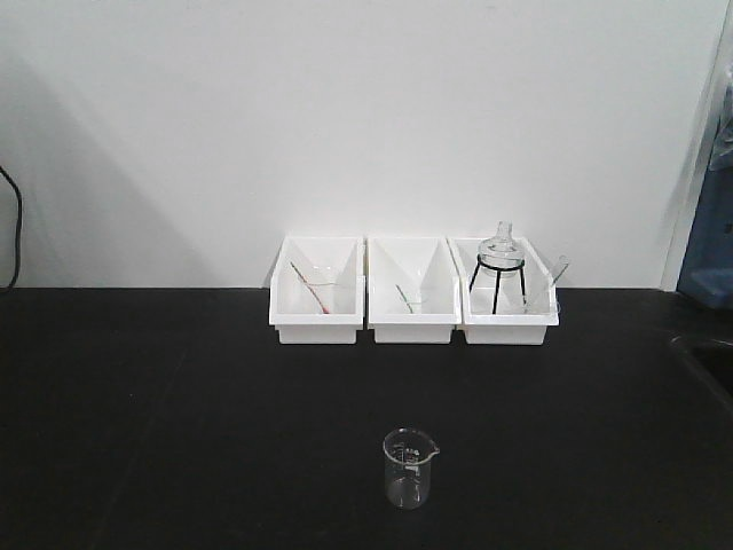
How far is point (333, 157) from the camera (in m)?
1.045
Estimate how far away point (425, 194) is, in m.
1.072
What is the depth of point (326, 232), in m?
1.104
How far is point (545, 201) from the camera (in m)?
1.082
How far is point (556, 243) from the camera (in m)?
1.118
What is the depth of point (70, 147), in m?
1.033
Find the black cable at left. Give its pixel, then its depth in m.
(2, 171), 1.039 m
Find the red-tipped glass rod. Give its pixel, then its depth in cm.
(323, 307), 106.7 cm
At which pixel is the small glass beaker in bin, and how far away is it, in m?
(322, 276), 1.118 m
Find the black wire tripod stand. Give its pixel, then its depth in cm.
(519, 267), 104.0 cm
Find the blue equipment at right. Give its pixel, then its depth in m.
(706, 275), 1.079 m
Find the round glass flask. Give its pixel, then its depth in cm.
(498, 260), 97.2 cm
